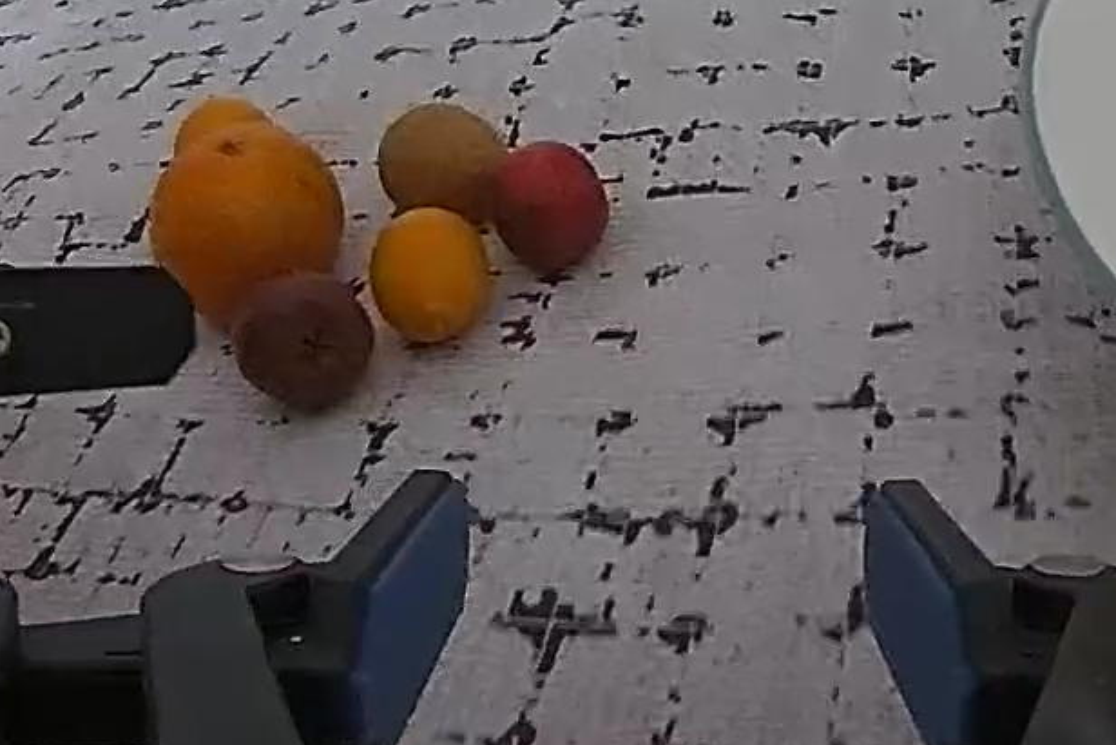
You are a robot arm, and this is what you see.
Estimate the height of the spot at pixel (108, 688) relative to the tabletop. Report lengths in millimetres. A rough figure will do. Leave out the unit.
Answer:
92
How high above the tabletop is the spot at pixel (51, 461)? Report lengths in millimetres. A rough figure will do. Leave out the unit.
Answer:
0
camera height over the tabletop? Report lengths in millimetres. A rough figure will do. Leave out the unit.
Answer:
156
